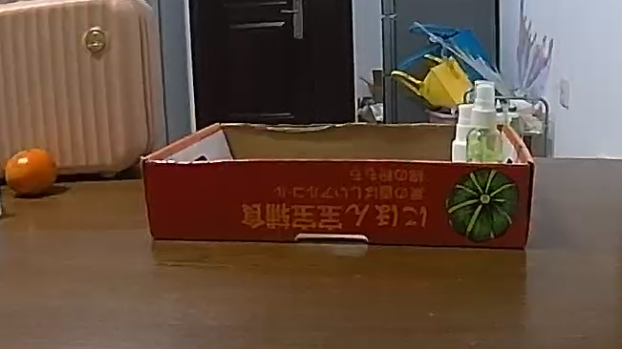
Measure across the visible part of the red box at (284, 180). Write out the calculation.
Physical span ~ 32.8 cm
Endpoints: (143, 177), (532, 187)
Apparent span = sqrt((532 - 143)**2 + (187 - 177)**2) = 389 px
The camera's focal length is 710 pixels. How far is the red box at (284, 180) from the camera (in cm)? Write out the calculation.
Depth = focal length * physical span / apparent span = 710 * 32.8 / 389 = 59.9 cm
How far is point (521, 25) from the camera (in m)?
2.68
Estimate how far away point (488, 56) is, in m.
3.25
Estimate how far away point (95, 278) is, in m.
0.54
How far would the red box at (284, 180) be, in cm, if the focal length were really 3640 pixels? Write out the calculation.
Depth = focal length * physical span / apparent span = 3640 * 32.8 / 389 = 306.9 cm
